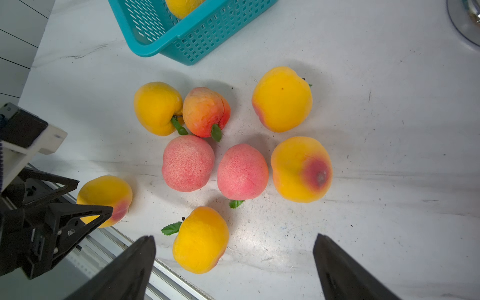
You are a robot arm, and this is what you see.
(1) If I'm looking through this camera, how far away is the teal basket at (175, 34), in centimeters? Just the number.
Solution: 20.1
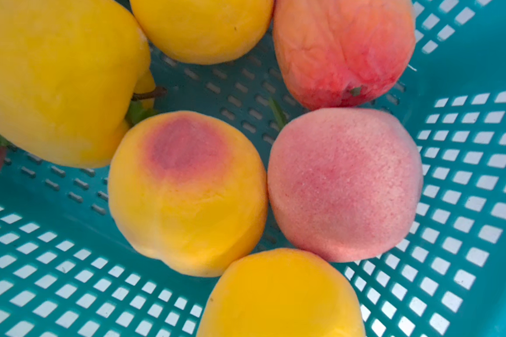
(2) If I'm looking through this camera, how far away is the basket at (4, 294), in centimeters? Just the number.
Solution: 13.4
